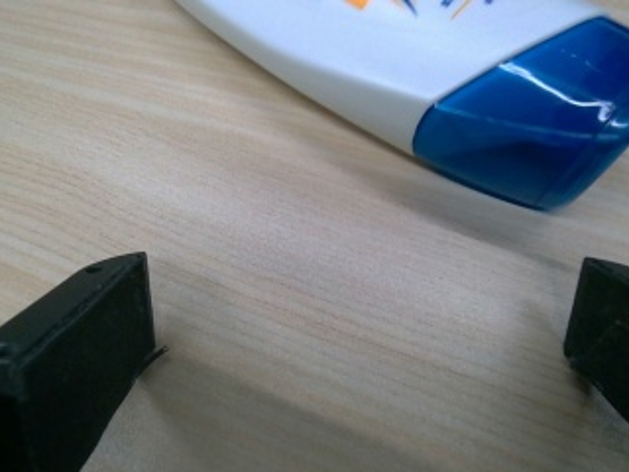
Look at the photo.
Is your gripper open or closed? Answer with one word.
Open
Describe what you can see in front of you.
A white container with a shiny, translucent blue end lies on a light wood-grain surface, partly out of view at the top. Two black gripper fingers reach in from the lower left and the right edge, with bare surface between them.
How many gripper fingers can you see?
Two fingers
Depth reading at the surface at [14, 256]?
The camera sees the surface at [14, 256] at a depth of 10.6 cm.
